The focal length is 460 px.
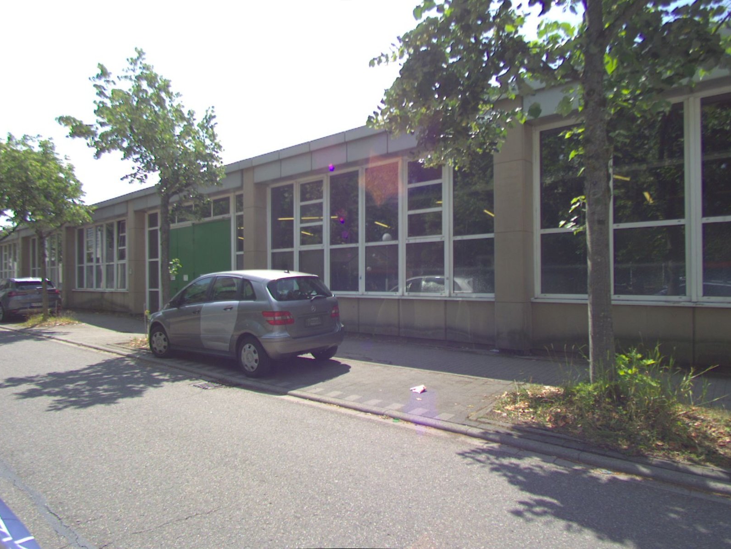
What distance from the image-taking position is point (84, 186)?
1472 centimetres

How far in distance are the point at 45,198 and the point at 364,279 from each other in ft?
37.2

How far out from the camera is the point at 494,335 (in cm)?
881

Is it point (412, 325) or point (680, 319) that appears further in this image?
point (412, 325)

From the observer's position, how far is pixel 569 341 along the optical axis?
26.1 feet

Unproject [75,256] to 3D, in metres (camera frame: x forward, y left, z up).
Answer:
(22.72, 14.78, 0.88)

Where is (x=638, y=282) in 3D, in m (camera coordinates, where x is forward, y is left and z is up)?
(7.65, -4.47, -0.14)

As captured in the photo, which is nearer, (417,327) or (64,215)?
(417,327)

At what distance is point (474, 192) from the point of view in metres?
11.7

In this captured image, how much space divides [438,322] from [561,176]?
14.1ft

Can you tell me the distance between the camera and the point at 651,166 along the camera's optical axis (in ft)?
30.3

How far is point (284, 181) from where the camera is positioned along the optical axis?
12.6 metres

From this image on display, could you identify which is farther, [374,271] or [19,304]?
[19,304]

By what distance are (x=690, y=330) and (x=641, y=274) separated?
1082 mm

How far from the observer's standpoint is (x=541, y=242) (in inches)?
332

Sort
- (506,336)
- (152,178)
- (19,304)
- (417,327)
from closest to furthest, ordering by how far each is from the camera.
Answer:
1. (506,336)
2. (417,327)
3. (152,178)
4. (19,304)

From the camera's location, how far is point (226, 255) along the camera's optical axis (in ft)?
47.9

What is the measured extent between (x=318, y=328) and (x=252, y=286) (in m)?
1.21

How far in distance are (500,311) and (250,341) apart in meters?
4.48

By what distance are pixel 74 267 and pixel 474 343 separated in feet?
71.6

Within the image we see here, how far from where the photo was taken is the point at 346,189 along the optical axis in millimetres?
16458

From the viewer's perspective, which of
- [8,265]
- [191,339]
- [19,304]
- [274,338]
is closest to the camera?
[274,338]

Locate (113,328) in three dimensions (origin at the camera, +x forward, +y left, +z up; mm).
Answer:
(15524, 8763, -1813)
